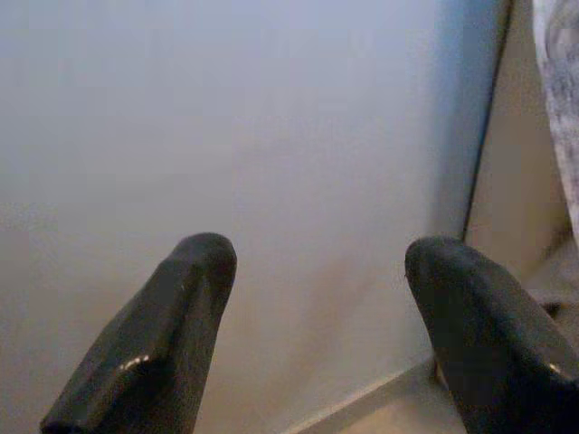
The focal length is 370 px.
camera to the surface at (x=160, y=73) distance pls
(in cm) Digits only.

33.1

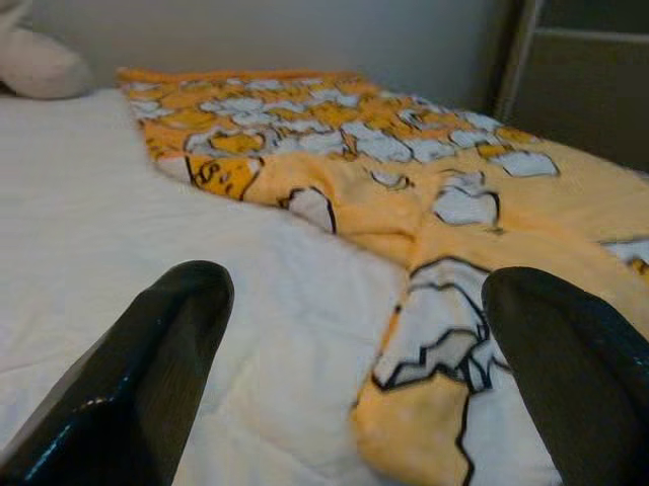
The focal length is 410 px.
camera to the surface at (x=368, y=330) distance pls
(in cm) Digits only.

35.7

